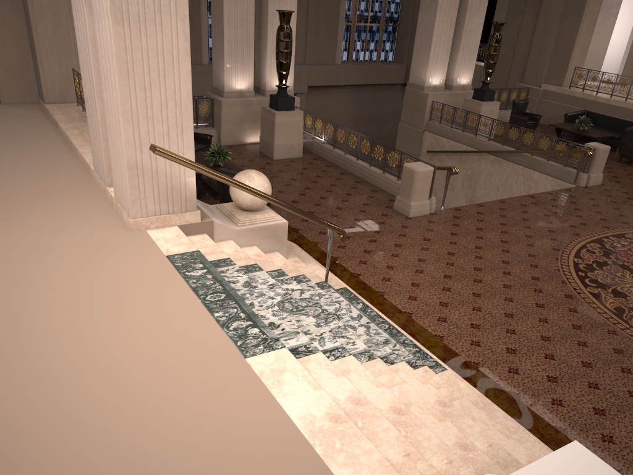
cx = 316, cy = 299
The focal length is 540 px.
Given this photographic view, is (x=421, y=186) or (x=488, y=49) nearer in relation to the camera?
(x=421, y=186)

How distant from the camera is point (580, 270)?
7866 millimetres

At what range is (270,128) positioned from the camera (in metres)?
11.4

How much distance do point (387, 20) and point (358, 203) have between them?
1522cm

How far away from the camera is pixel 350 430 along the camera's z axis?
10.9 ft

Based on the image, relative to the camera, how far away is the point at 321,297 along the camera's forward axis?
5.73 metres

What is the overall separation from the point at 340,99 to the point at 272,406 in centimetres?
2012

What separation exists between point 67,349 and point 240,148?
29.7 ft

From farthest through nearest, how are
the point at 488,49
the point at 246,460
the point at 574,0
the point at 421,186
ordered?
the point at 574,0 > the point at 488,49 > the point at 421,186 > the point at 246,460

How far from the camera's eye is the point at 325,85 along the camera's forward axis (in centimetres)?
2098

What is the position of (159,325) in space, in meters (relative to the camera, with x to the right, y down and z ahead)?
(-1.20, 0.19, 4.14)

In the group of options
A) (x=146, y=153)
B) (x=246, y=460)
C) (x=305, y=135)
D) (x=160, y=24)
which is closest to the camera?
(x=246, y=460)

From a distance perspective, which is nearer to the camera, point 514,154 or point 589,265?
point 589,265

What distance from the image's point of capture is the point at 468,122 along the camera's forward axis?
1379 centimetres

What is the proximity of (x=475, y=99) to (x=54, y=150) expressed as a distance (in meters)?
10.7

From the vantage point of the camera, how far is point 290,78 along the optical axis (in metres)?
12.6

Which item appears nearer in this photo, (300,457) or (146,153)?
(300,457)

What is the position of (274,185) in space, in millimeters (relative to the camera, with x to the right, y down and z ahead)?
(-786, -2131, 10115)

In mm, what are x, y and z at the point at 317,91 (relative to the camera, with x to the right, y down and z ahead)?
(36, -7997, 20930)

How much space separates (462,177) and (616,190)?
3794mm

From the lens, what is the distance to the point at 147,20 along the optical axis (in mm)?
4769

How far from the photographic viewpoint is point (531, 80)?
17200mm

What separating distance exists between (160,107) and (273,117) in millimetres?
6357
